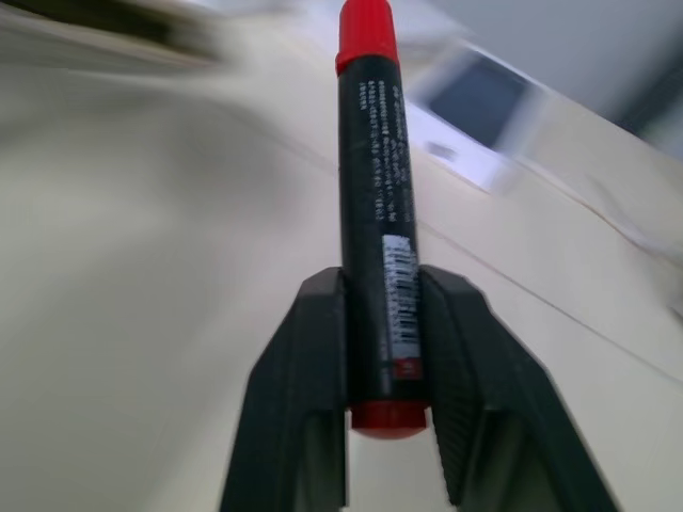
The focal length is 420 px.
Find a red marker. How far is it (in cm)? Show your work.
Position in the image: (372, 213)
Edges: (340, 220), (414, 217)
Span in the image = sqrt((414 - 340)^2 + (220 - 217)^2) = 74 px
Physical span: about 1.6 cm
Depth = focal length * physical span / span in the image = 420 * 1.6 / 74 = 9.1 cm
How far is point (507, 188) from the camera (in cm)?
32.1
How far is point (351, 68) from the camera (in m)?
0.11
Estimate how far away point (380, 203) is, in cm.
9.2
